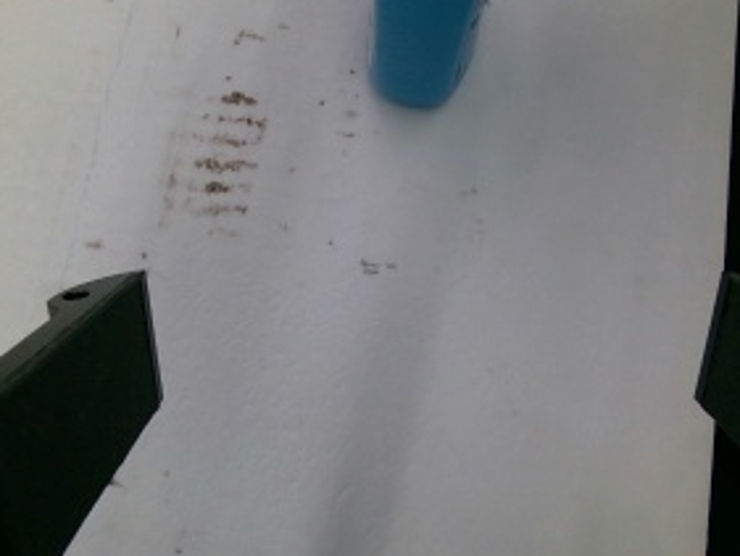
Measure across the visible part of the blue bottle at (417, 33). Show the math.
Physical size ~ 4.0 cm
Edge pixels: (374, 31), (474, 36)
Size in the image = sqrt((474 - 374)**2 + (36 - 31)**2) = 100 px
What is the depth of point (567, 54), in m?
0.281
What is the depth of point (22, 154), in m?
0.265
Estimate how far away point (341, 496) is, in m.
0.242
